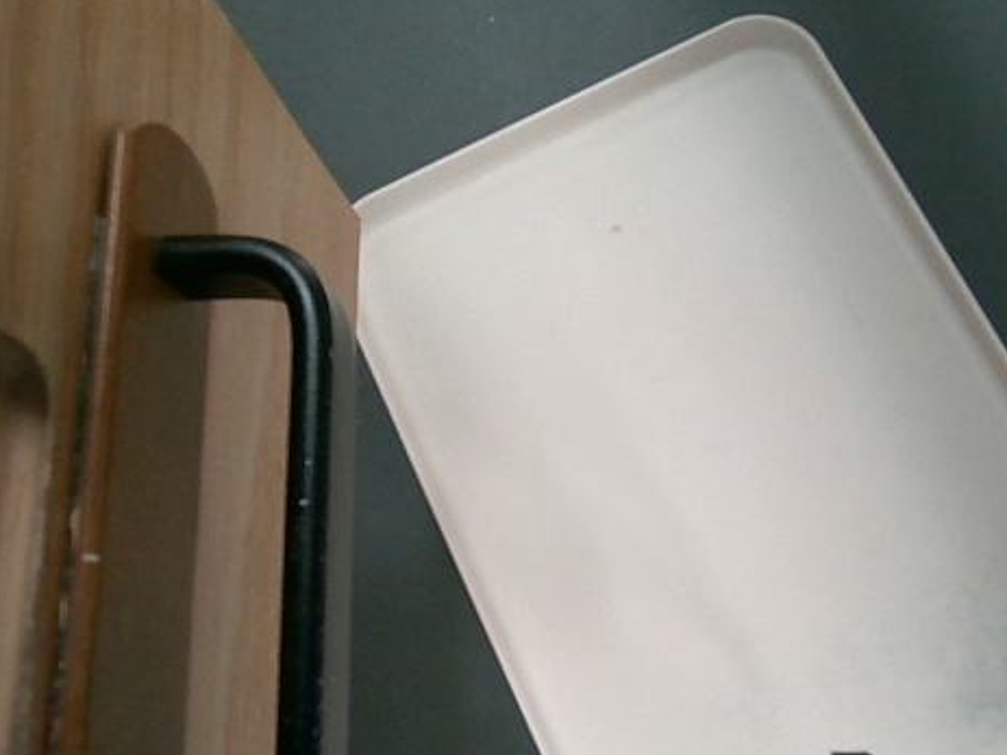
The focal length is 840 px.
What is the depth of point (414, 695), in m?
0.38
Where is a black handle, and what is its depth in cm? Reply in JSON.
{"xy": [207, 266], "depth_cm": 15.3}
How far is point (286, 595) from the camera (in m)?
0.13
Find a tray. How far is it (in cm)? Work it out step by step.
Position in the image: (768, 516)
Endpoints: (477, 602), (995, 340)
Span in pixels = sqrt((995 - 477)**2 + (602 - 340)**2) = 580 px
Real span ~ 26.4 cm
Distance = focal length * real span / span in pixels = 840 * 26.4 / 580 = 38.2 cm
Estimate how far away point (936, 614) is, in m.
0.37
